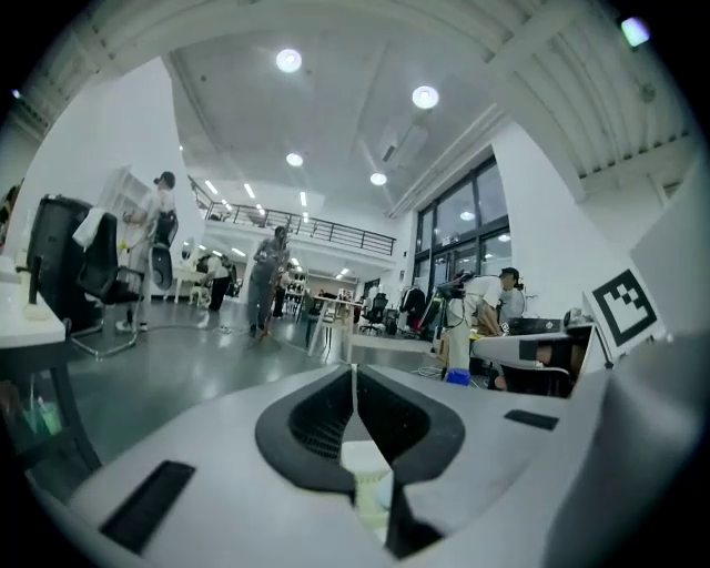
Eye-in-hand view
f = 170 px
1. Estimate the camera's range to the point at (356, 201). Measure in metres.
about 6.736 metres
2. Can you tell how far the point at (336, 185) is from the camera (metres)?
about 6.085 metres
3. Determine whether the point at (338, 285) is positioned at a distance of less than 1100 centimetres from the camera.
yep
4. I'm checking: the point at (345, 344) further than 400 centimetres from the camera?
nope
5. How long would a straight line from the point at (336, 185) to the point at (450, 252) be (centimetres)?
about 491.7 centimetres
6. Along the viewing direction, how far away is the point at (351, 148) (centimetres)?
about 450.7 centimetres
